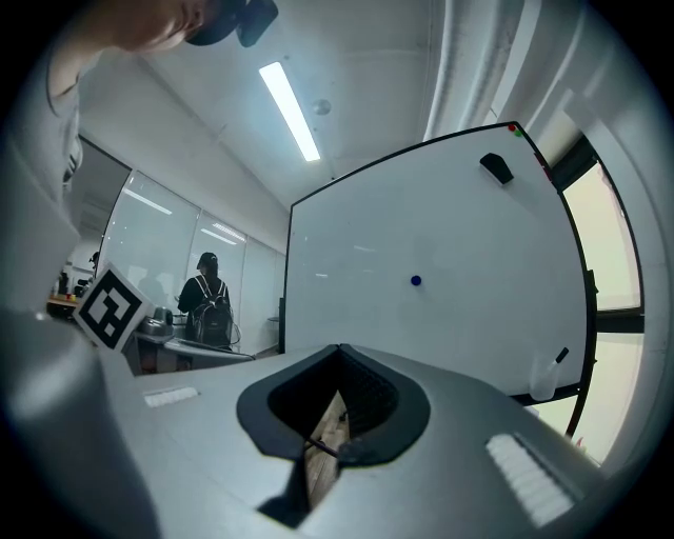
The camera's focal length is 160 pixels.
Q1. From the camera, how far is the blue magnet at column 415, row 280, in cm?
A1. 45.7

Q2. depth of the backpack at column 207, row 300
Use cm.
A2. 112.0

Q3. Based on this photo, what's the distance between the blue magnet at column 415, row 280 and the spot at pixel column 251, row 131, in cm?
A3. 282.8

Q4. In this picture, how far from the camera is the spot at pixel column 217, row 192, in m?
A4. 2.080

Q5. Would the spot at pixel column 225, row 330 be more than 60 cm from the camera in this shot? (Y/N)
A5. Y.

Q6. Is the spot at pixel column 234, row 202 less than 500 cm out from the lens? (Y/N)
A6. Y.

